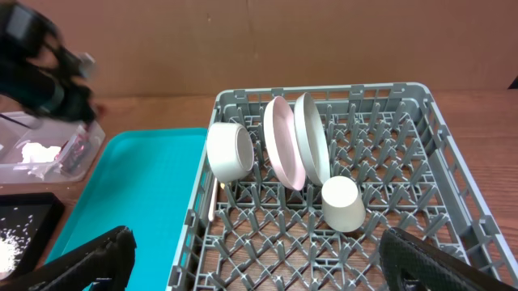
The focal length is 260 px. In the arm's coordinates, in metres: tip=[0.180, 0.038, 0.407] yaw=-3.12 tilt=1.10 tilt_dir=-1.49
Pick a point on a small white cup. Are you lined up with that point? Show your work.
Small white cup: at (229, 141)
Spot straight below the gripper: below the picture
Gap right in the picture: about -0.078 m
Gap up in the picture: about 0.251 m
Picture right, in the arm's axes = (cos(yaw), sin(yaw)) = (cos(-3.12), sin(-3.12)) = (-1.000, -0.022)
Picture up, in the arm's axes = (-sin(yaw), cos(yaw)) = (0.022, -1.000)
Move = gap right * picture right + gap up * picture up = -0.078 * (-1.000, -0.022) + 0.251 * (0.022, -1.000) = (0.084, -0.249) m
Target = tip + move = (0.180, 0.038) + (0.084, -0.249) = (0.264, -0.211) m
Length of the move = sqrt(0.084^2 + (-0.249)^2) = 0.263 m
Lined up (within 0.02 m)? 0.263 >= 0.02, so no
